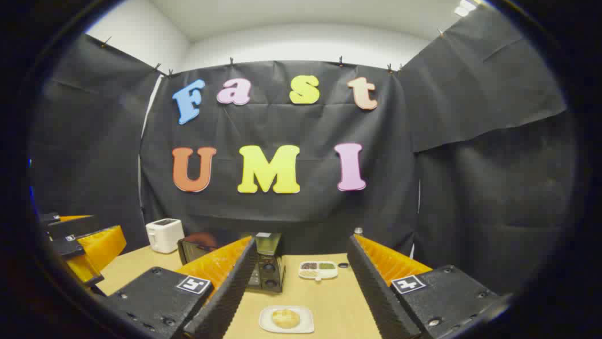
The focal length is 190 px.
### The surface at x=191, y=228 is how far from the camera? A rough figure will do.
95 cm

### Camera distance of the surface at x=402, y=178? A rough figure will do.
97 cm

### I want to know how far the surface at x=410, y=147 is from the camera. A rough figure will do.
102 cm

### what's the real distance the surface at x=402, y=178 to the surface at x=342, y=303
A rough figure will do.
84 cm

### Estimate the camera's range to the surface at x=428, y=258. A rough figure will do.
71 cm

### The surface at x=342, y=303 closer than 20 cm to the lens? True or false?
false

